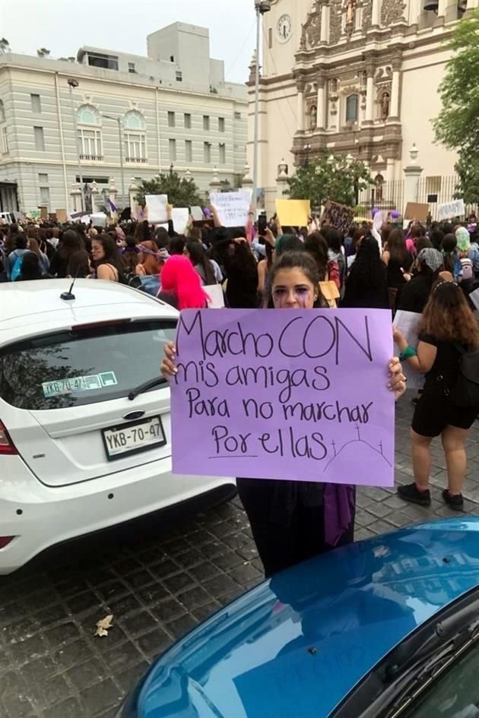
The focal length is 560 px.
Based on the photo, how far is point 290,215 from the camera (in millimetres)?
10586

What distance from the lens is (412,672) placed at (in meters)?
1.49

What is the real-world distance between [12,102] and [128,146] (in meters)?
13.9

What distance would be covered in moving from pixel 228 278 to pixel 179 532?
392 centimetres

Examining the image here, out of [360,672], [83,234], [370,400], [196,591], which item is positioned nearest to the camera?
[360,672]

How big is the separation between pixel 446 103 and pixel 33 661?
36239mm

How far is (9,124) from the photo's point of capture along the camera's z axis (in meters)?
61.8

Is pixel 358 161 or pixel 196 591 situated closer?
pixel 196 591

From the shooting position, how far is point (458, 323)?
3.96 meters

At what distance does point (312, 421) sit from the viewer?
83.0 inches

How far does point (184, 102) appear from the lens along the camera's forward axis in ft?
238

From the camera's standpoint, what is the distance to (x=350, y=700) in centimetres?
149

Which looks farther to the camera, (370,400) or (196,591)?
(196,591)

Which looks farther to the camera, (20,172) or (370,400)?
(20,172)

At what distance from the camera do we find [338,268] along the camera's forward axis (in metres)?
7.79

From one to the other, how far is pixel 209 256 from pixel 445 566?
752 centimetres

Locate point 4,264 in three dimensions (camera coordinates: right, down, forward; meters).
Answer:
(-4.20, -1.69, 10.07)

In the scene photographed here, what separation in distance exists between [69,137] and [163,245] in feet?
207

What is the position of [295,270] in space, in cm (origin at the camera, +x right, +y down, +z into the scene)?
(23, -37, 234)

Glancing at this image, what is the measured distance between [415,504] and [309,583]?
8.44 ft

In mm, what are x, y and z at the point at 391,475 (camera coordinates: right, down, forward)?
(538, 413, 1997)

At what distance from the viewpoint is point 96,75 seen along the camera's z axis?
6475cm

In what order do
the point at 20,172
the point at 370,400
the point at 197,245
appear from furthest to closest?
the point at 20,172
the point at 197,245
the point at 370,400
